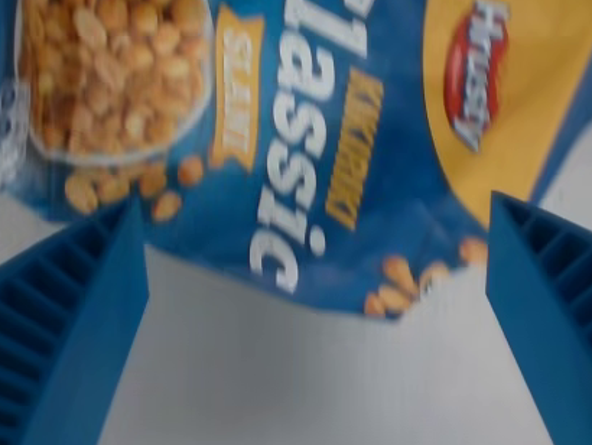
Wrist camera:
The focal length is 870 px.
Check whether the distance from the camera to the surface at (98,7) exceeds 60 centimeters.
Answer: no
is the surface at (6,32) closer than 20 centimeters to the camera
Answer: no
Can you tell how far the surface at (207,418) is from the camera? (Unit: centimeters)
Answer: roughly 36.7 centimeters
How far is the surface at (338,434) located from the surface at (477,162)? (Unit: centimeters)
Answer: roughly 14.4 centimeters
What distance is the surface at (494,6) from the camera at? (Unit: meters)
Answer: roughly 0.269 meters
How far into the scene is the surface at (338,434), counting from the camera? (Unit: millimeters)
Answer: roughly 369 millimeters
